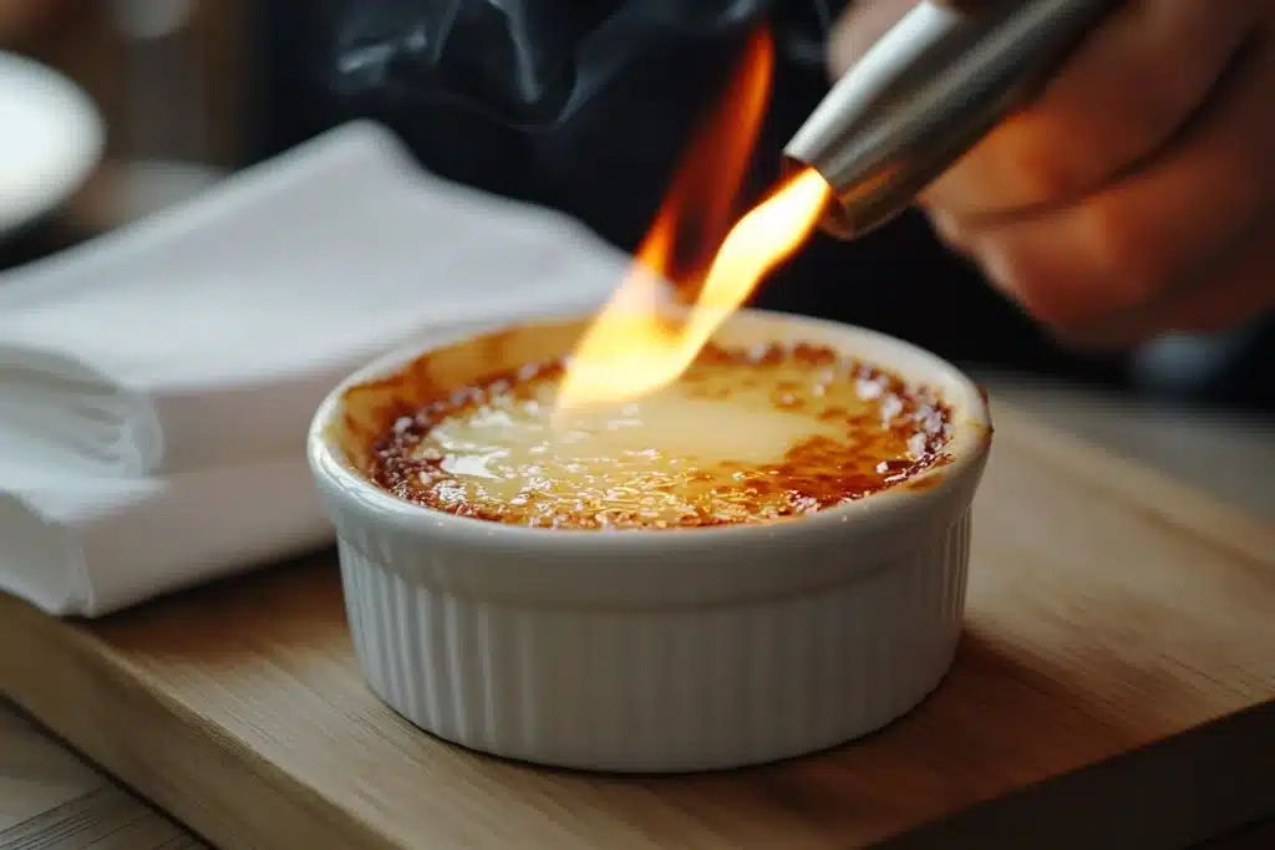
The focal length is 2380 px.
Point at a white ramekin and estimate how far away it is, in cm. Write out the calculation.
Pixel: (660, 605)
Endpoints: (355, 631), (961, 580)
Size in pixels = √((961 - 355)² + (631 - 580)²) = 608 px
Actual size ≈ 8.7 cm
Depth = focal length × actual size / size in pixels = 2380 × 8.7 / 608 = 34.1 cm
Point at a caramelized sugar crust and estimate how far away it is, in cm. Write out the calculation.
Pixel: (663, 477)
Endpoints: (367, 467), (949, 426)
Size in pixels = √((949 - 367)² + (467 - 426)²) = 583 px
Actual size ≈ 9.1 cm
Depth = focal length × actual size / size in pixels = 2380 × 9.1 / 583 = 37.1 cm
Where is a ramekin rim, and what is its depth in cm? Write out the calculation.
Pixel: (847, 513)
Endpoints: (316, 477), (990, 446)
Size in pixels = √((990 - 316)² + (477 - 446)²) = 675 px
Actual size ≈ 9.8 cm
Depth = focal length × actual size / size in pixels = 2380 × 9.8 / 675 = 34.6 cm
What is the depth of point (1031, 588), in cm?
39.4
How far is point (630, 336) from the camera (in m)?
0.41
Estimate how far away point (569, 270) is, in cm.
47.3
